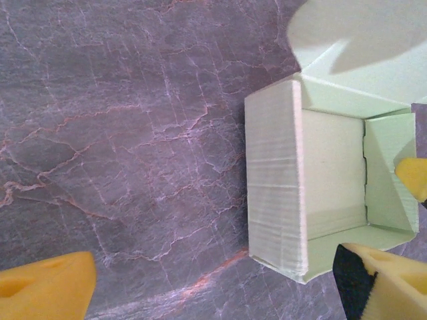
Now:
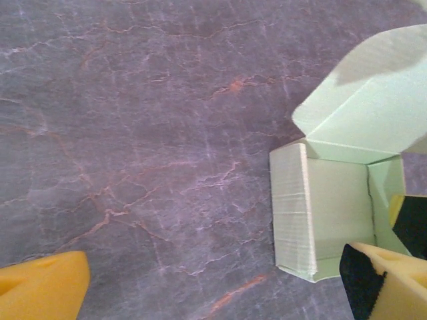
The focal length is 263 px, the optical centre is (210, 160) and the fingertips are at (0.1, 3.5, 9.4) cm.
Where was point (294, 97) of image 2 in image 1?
[287, 14]
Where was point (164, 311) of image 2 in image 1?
[115, 311]
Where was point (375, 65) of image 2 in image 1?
out of view
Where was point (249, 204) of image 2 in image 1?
[229, 160]
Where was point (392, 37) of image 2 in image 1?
out of view
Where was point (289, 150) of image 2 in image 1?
[282, 90]
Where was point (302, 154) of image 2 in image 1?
[295, 98]
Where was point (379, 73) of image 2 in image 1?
out of view
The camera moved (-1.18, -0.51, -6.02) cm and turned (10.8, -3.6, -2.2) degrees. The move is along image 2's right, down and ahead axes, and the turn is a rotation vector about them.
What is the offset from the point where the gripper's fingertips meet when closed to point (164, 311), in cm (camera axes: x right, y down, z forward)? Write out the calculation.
Same point in image 1: (115, 311)
Lens distortion: small
With the camera's turn undone = (115, 311) rotated by (-10.8, 3.6, 2.2) degrees = (114, 377)
Disparity in y = 377 − 311 = 66 px
Pixels from centre = 377 − 160 = 217 px
Depth = (focal length × move down − pixels from centre × move ahead) ÷ disparity = (263 × (-0.51) − 217 × (-6.02)) ÷ 66 = (-134.13 − (-1306.34)) ÷ 66 = 1172.21 ÷ 66 = 17.8 cm
Right of the camera = (x − centre x) × depth ÷ focal length = (164 − 210) × 17.8 ÷ 263 = -3.1 cm
Down from the camera = (y − centre y) × depth ÷ focal length = (311 − 160) × 17.8 ÷ 263 = 10.2 cm
Offset = (right, down, depth) − fingertips = (-3.1, 10.2, 17.8) − (0.1, 3.5, 9.4) = (-3.2, 6.7, 8.4) cm
Would the fingertips close on that exact spot? no
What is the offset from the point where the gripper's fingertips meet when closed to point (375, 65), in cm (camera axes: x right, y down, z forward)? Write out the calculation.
Same point in image 1: out of view, so can't triangulate
Depth by eye ≈ 15.2 cm
Right of the camera ≈ 9.7 cm
Down from the camera ≈ -5.6 cm
Offset = (right, down, depth) − fingertips = (9.7, -5.6, 15.2) − (0.1, 3.5, 9.4) = (9.6, -9.1, 5.8) cm
Would the fingertips close on that exact spot? no
